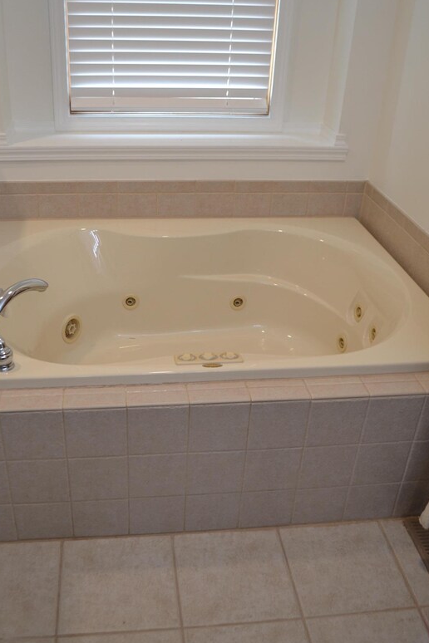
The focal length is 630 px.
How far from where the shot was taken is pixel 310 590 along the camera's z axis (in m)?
1.72

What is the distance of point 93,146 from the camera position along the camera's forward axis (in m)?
2.30

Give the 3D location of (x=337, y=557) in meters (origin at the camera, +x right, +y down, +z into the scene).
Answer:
(0.35, 0.67, 1.81)

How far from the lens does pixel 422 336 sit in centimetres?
186

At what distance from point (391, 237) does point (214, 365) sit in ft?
3.25

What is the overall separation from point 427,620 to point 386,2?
1975 millimetres

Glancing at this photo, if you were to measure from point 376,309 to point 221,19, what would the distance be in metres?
1.23

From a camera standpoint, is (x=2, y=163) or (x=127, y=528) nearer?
(x=127, y=528)

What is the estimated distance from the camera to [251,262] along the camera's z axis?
251 centimetres

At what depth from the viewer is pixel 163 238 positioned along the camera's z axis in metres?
2.38

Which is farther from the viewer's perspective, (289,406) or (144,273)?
(144,273)

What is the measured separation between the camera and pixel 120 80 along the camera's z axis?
7.85 feet

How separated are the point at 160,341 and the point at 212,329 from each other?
216mm

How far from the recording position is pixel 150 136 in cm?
242

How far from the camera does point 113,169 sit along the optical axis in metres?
2.37

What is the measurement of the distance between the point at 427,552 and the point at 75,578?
0.99 m

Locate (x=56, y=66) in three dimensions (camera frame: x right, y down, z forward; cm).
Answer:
(-59, -95, 231)

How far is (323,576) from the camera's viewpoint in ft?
5.77

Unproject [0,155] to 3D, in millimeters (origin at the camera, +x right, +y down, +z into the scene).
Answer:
(-780, -604, 2256)

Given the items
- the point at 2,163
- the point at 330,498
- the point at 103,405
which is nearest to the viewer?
the point at 103,405

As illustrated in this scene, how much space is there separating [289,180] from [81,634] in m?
1.73

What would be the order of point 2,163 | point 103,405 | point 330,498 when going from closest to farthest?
1. point 103,405
2. point 330,498
3. point 2,163
